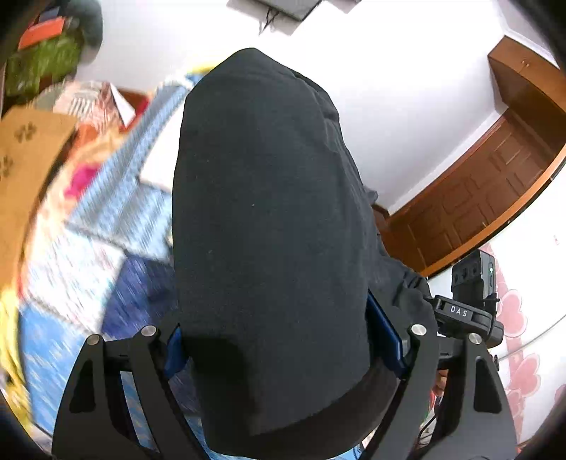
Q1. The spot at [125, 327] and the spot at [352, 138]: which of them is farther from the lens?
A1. The spot at [352, 138] is more distant.

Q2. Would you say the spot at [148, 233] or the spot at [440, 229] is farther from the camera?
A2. The spot at [440, 229] is more distant.

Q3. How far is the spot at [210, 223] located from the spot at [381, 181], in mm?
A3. 2139 millimetres

